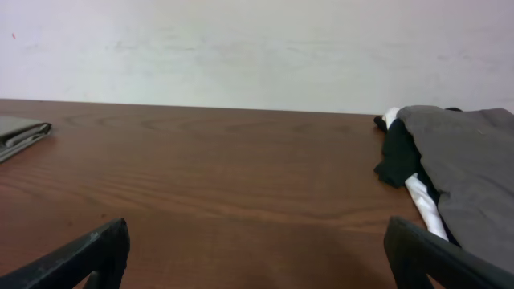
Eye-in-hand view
> In this image, is the grey garment at <463, 140> less than 89 cm from the tips of the fingers?
Yes.
> Estimate the left/right move needed to align the gripper with the white garment at <416, 188>. Reply in plain English.
Approximately 21.7 cm to the right.
